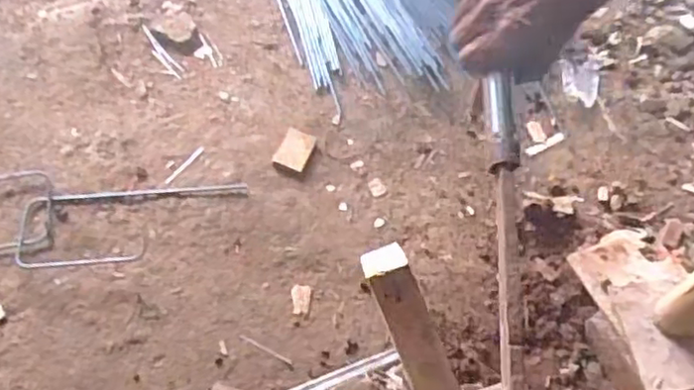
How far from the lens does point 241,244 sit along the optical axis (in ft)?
4.406

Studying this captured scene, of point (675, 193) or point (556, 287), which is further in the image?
point (675, 193)

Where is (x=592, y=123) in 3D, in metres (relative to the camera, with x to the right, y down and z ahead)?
(0.590, -0.173, 1.581)

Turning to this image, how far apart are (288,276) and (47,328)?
472 mm

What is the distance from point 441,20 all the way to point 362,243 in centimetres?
64.5

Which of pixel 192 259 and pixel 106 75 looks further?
pixel 106 75

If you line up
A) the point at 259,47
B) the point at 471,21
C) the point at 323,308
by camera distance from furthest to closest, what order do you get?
the point at 259,47, the point at 323,308, the point at 471,21

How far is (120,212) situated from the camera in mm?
1363

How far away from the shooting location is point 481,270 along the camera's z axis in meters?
1.341

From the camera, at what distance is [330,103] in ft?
5.104

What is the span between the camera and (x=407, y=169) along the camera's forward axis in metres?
1.481

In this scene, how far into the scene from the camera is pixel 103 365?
4.049 feet

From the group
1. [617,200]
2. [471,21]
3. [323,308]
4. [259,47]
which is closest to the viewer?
[471,21]

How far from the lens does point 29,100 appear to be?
1.480 meters

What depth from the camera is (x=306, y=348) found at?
49.54 inches

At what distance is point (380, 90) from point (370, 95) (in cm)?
2.9

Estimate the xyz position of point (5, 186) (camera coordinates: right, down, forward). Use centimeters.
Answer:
(-71.2, -1.8, 137.2)

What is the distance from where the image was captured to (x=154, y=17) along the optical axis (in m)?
1.687

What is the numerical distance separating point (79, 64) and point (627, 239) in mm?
1310

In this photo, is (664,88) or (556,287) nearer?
(556,287)

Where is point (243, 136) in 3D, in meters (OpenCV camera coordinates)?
(-0.231, -0.131, 1.465)

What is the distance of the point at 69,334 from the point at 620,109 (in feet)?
4.379

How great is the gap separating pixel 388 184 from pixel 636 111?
659 millimetres
